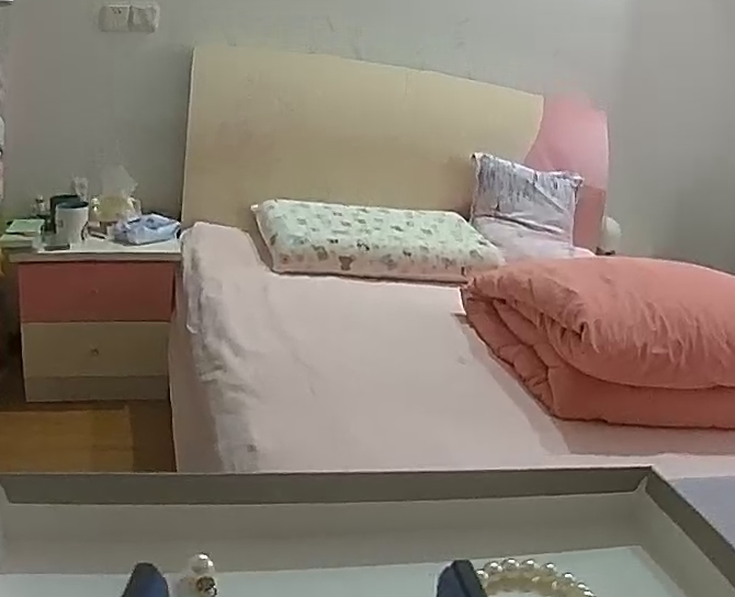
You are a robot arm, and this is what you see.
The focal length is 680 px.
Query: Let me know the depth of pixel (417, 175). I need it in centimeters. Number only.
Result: 220
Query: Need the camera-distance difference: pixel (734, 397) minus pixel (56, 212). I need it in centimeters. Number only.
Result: -54
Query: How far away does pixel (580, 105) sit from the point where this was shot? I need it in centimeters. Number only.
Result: 235
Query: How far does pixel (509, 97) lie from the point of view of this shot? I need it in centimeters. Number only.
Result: 224
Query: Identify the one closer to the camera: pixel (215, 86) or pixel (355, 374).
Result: pixel (355, 374)
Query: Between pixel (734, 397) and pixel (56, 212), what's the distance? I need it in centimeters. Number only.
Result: 177
